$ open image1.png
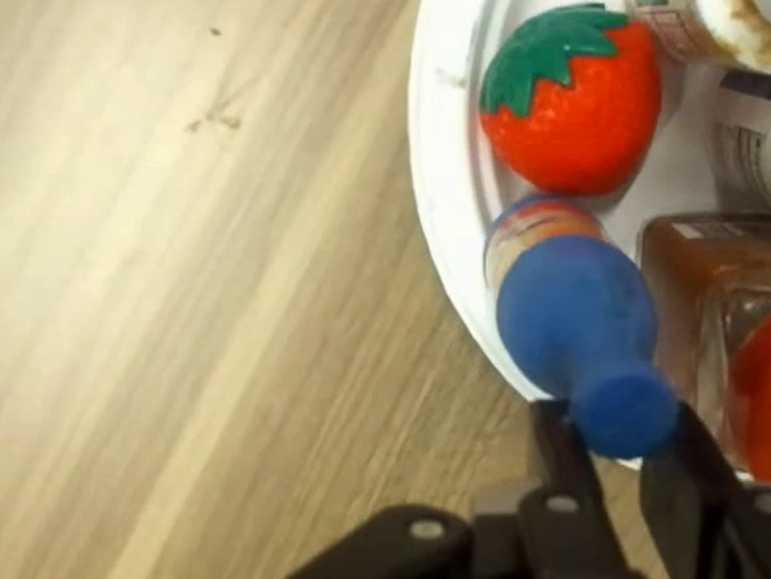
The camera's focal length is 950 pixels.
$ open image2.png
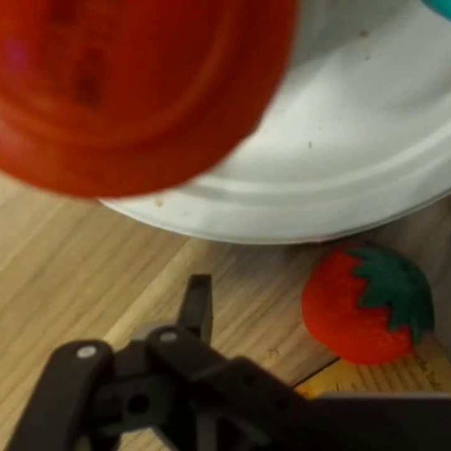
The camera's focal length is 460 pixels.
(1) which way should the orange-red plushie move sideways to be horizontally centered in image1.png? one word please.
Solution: left
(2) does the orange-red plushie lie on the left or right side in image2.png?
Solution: right
